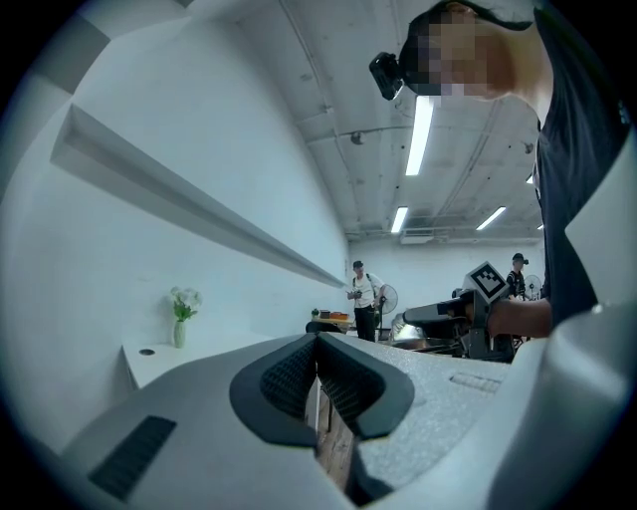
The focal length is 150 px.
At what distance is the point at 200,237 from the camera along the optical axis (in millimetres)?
708

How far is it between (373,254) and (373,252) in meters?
0.06

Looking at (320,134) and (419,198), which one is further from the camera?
(419,198)

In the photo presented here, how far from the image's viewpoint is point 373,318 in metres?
2.26

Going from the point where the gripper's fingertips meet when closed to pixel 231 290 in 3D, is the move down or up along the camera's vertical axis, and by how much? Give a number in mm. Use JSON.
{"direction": "down", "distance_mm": 173}

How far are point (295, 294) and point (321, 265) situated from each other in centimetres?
64.6

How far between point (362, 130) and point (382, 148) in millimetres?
634

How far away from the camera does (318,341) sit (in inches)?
3.85

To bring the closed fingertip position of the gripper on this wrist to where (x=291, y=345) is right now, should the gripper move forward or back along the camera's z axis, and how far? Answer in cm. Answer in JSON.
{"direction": "back", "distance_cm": 2.6}

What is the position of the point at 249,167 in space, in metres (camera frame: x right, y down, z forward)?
(-0.457, -0.583, 0.861)

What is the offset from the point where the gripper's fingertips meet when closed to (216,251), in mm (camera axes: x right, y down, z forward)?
(-623, -80, 697)

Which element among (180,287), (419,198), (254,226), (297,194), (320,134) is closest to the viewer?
(180,287)

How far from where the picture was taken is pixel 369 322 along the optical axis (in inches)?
87.77

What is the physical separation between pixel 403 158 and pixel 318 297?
2.77 metres

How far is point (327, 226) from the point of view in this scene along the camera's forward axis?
2.56 meters

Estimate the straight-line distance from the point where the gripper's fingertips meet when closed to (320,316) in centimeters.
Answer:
228.3

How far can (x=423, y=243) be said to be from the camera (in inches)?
161.53

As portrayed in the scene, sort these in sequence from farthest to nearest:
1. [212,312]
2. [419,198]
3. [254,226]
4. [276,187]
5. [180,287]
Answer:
[419,198]
[276,187]
[254,226]
[212,312]
[180,287]

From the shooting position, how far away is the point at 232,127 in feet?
2.25

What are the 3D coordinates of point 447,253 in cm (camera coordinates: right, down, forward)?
(395.2, -7.5, 379.7)

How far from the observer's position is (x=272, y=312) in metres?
1.28

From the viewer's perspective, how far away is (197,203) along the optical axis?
666mm

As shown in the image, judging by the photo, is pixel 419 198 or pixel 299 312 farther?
pixel 419 198

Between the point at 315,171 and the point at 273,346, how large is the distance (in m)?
2.42

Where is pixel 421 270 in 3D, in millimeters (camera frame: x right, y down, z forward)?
(3049, 430, 3947)

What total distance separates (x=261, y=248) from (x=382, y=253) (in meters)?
4.03

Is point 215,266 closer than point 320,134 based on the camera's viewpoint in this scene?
Yes
